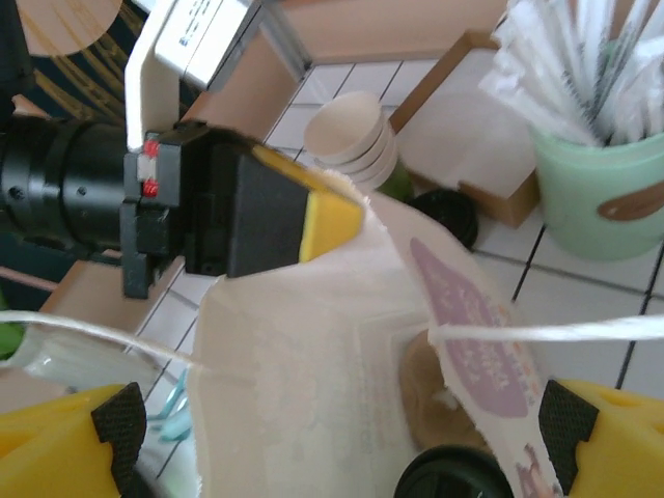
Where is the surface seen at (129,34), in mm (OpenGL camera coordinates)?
(-307, 332, -615)

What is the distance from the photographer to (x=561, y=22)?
0.934 ft

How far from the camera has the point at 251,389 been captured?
0.701 ft

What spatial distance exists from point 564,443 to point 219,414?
14.9 cm

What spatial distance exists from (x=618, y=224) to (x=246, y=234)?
306 millimetres

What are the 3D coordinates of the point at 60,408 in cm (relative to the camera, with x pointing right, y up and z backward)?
(-5.2, -3.0, -7.8)

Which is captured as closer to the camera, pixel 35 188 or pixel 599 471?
pixel 599 471

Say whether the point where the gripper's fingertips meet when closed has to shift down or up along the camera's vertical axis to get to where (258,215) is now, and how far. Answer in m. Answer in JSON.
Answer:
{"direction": "up", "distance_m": 0.051}

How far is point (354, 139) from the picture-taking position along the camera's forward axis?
39.5 cm

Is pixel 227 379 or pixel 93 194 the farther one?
pixel 227 379

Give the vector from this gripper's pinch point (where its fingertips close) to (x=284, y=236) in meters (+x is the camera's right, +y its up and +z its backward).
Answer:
(-0.023, 0.042, -0.094)

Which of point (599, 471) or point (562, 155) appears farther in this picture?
point (562, 155)

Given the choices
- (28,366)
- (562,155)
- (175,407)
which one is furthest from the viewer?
(175,407)

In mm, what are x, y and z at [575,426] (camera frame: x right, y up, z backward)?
(48, -34, -80)

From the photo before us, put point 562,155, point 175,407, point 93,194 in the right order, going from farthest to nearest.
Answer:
point 175,407
point 562,155
point 93,194

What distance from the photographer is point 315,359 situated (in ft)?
0.832

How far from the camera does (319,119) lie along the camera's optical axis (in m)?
0.439

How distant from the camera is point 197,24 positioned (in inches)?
6.01

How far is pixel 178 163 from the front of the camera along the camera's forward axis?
15.0cm

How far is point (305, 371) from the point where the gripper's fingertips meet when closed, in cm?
15.9

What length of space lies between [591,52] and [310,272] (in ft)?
0.855

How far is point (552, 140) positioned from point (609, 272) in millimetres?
162

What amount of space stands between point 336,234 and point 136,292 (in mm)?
91

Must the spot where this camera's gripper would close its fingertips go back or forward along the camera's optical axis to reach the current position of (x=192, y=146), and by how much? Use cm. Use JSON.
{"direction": "forward", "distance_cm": 6.7}

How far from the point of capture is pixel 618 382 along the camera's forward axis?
0.330 metres

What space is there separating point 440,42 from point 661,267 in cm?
46.6

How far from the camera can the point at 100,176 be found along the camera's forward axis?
0.173 metres
